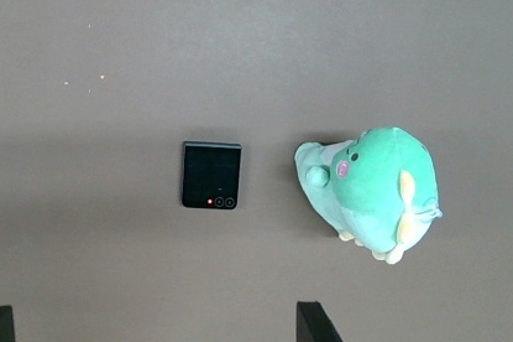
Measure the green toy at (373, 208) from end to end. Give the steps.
Physical size ≈ 12.0 cm
Opposite edges: (359, 139), (384, 259)
Apparent size = √((384 − 359)² + (259 − 139)²) = 123 px
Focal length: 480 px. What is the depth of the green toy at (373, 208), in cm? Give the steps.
Depth = focal length × physical size / apparent size = 480 × 12.0 / 123 = 46.8 cm
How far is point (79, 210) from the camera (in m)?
0.615
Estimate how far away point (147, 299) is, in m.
0.631
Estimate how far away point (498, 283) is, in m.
0.633
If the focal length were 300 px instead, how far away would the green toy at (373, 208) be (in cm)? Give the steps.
Depth = focal length × physical size / apparent size = 300 × 12.0 / 123 = 29.3 cm
